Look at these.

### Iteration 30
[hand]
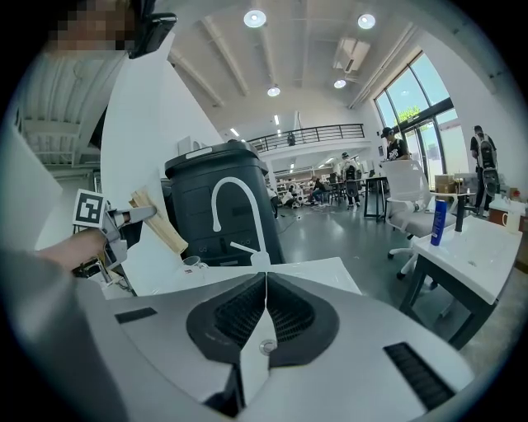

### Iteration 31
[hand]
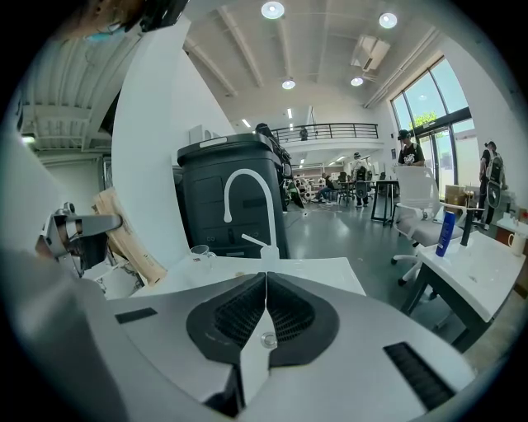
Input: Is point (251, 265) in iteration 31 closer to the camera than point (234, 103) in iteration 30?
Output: Yes.
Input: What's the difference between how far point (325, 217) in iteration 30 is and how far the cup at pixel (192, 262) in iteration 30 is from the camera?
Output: 2.26 m.
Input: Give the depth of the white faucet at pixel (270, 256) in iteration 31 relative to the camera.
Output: 0.37 m.
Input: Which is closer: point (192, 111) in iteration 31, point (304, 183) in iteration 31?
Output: Point (192, 111) in iteration 31.
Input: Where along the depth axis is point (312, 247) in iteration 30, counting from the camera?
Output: 1.61 m.
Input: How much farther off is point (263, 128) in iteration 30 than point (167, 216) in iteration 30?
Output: 4.61 m.
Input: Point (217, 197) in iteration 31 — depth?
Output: 0.59 m.
